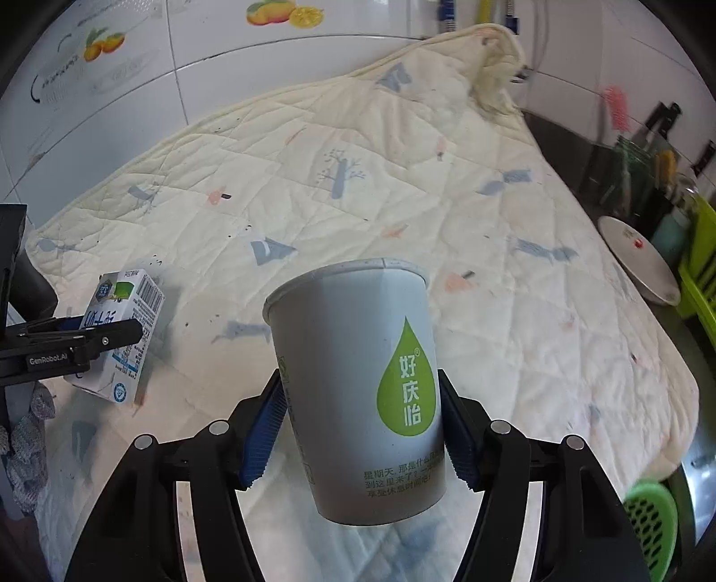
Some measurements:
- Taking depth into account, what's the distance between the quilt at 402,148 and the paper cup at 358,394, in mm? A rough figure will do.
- It comes to 282 mm.
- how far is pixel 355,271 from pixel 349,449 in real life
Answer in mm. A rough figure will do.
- 55 mm or so.
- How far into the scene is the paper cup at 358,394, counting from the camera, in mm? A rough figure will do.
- 80 mm, roughly.
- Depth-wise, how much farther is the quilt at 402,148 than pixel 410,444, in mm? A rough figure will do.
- Depth difference is 192 mm.
